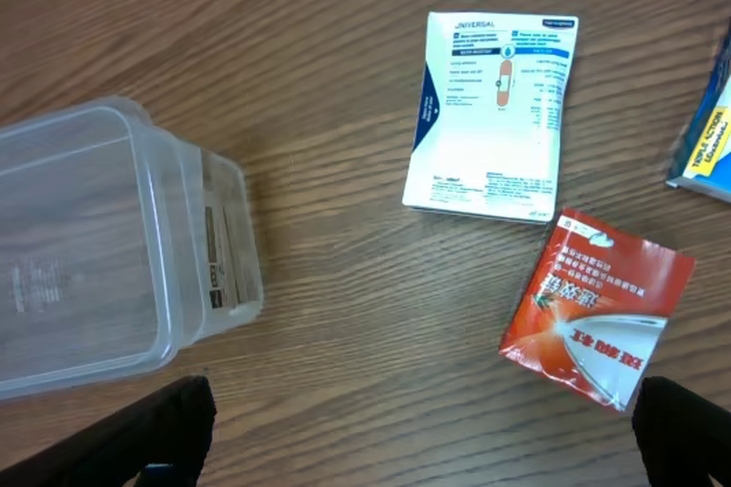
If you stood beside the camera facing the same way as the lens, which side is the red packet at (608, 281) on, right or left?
Right.

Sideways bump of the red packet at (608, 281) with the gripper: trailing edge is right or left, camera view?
Left.

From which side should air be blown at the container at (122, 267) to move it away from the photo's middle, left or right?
Right.

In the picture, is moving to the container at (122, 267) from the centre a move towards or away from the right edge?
Away from.

